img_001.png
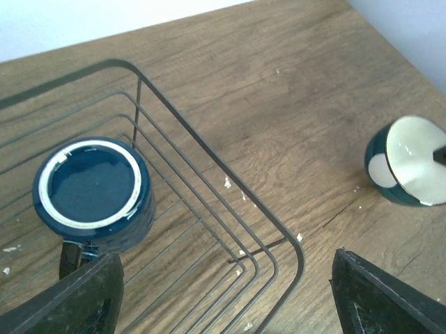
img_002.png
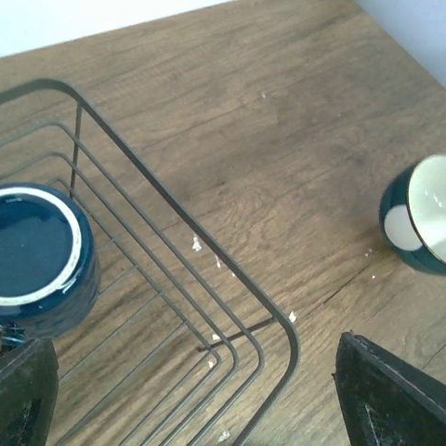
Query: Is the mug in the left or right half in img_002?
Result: left
